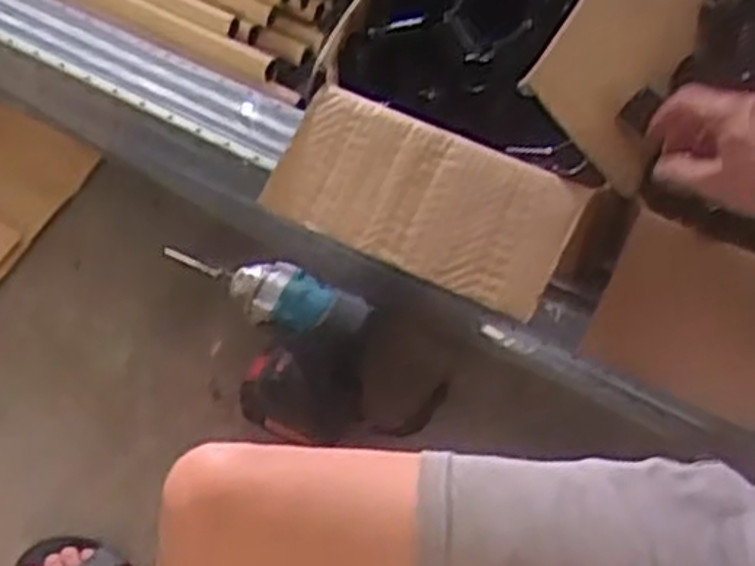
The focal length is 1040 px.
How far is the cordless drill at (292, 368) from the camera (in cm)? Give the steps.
Endpoints: (166, 246), (337, 439)
True size ≈ 24.9 cm
Apparent size = sqrt((337 - 166)^2 + (439 - 246)^2) = 258 px
Distance = focal length * true size / apparent size = 1040 * 24.9 / 258 = 100.4 cm
